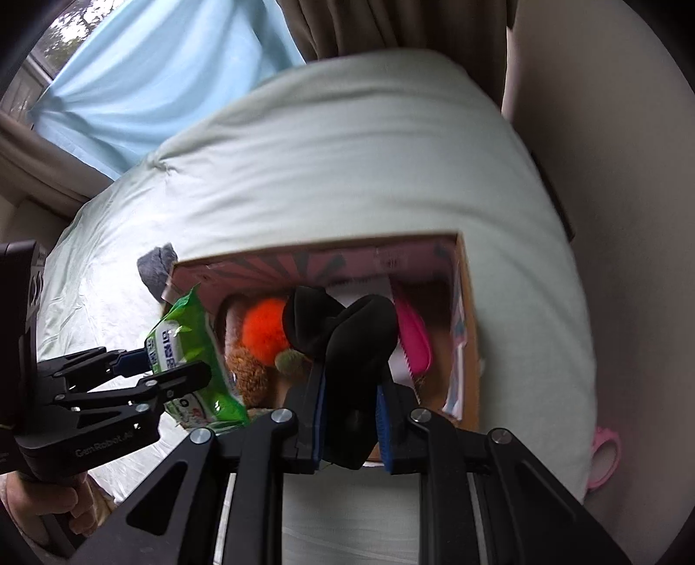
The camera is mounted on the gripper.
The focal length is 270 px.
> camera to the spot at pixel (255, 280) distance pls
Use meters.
0.266 m
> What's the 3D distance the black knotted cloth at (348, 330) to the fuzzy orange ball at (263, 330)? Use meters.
0.159 m
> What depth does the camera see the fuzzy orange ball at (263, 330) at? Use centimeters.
24.1 cm
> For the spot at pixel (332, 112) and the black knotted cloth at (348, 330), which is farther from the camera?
The spot at pixel (332, 112)
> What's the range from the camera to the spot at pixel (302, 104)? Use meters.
0.396 m
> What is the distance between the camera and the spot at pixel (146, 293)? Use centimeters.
38.6 cm
